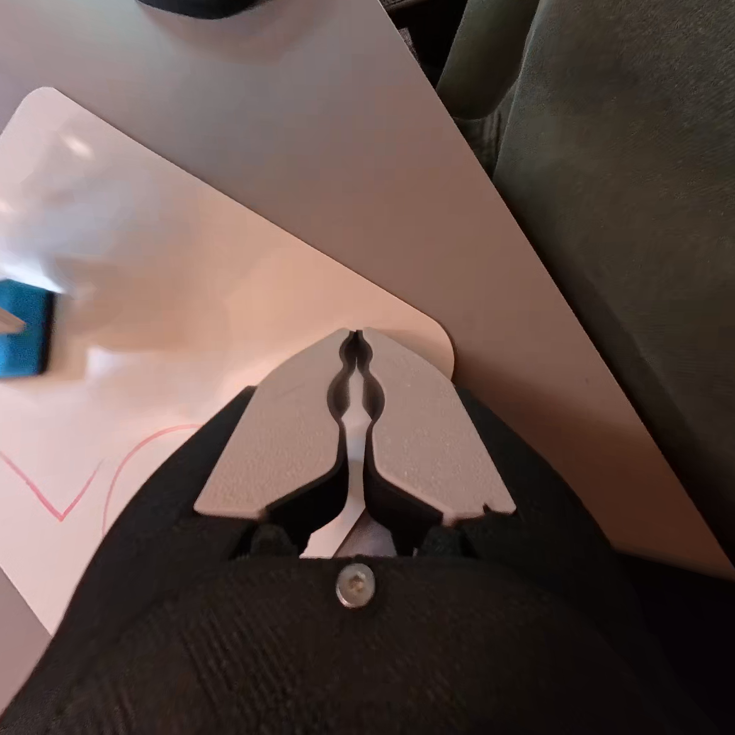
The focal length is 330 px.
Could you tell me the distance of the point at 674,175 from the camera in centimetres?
9.8

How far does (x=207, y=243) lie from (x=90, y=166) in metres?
0.099

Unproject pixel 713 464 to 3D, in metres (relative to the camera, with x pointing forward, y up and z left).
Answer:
(0.116, -0.032, -0.115)

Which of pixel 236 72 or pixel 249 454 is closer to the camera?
pixel 249 454

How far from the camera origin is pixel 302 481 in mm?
70

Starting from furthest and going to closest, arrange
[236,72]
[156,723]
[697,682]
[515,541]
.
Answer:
[236,72]
[697,682]
[515,541]
[156,723]

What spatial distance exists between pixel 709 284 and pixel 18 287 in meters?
0.295

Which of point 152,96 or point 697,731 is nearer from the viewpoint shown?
point 697,731

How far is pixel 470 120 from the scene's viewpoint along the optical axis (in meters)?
0.161

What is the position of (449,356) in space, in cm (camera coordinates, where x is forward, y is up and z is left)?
(14.1, 0.5, -3.4)

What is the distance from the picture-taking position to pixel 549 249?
139 mm

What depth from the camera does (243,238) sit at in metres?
0.165

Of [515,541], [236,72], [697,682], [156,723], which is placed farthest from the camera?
[236,72]

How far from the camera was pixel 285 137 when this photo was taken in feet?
0.543

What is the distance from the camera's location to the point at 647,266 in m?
0.112

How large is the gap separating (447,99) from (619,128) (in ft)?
0.350

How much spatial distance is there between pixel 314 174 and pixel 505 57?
0.116 m

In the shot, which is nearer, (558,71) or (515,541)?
(515,541)

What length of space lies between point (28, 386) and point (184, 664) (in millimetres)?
221

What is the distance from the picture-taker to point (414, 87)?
0.506 feet

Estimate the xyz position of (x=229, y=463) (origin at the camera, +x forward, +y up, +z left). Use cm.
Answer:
(7.3, -2.1, 3.0)

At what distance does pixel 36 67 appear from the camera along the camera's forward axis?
206 mm

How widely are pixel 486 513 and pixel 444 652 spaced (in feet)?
0.085
